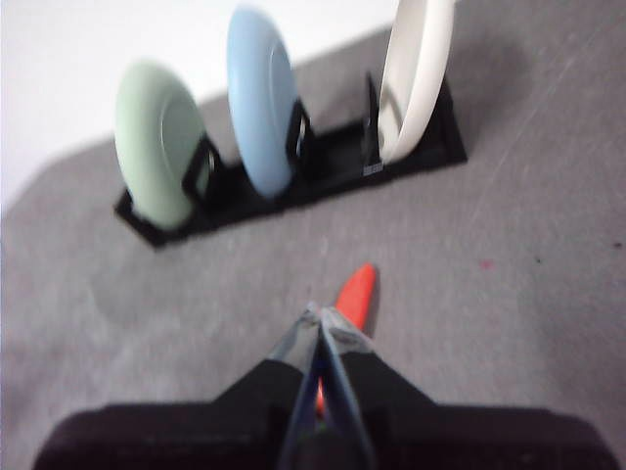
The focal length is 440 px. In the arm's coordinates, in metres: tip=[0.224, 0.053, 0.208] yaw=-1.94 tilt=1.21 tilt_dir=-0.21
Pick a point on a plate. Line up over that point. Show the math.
Plate: at (409, 108)
Where the gripper would land: below the image
Error right in the image ~ 0.043 m
Error up in the image ~ 0.269 m
Image right, in the arm's axes = (cos(yaw), sin(yaw)) = (cos(-1.94), sin(-1.94)) = (-0.361, -0.933)
Image up, in the arm's axes = (-sin(yaw), cos(yaw)) = (0.933, -0.361)
Move = error right * image right + error up * image up = 0.043 * (-0.361, -0.933) + 0.269 * (0.933, -0.361) = (0.235, -0.137) m
Target = tip + move = (0.224, 0.053) + (0.235, -0.137) = (0.459, -0.084) m
Length of the move = sqrt(0.235**2 + (-0.137)**2) = 0.272 m
Lined up before the move (within 0.02 m)? 0.272 >= 0.02, so no
